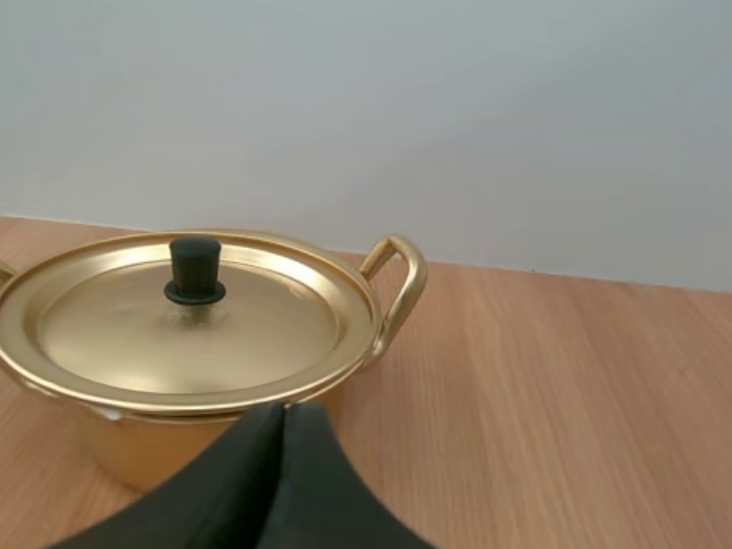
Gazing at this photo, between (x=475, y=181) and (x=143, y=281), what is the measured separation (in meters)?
0.269

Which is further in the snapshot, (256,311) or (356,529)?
(256,311)

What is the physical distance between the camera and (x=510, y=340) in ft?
1.364

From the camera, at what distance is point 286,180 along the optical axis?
478 millimetres

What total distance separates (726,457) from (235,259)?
286 millimetres

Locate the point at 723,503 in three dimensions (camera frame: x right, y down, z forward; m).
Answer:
(0.176, 0.113, 0.305)

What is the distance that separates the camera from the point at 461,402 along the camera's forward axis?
0.354m

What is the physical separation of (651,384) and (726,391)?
1.90 inches

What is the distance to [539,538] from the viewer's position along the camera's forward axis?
277 millimetres

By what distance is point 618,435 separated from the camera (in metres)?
0.342

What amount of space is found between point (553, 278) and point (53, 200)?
41.1cm

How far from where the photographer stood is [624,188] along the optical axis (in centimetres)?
46.8

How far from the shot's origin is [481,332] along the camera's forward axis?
421 millimetres

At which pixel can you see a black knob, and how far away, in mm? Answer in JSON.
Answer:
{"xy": [194, 270], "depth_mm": 278}

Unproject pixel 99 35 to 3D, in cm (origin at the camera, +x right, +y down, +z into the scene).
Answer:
(-18.8, -16.8, 42.8)

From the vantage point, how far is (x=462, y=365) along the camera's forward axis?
1.263 ft

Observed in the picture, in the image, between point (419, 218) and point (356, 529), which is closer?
point (356, 529)

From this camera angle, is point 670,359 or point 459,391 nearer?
point 459,391
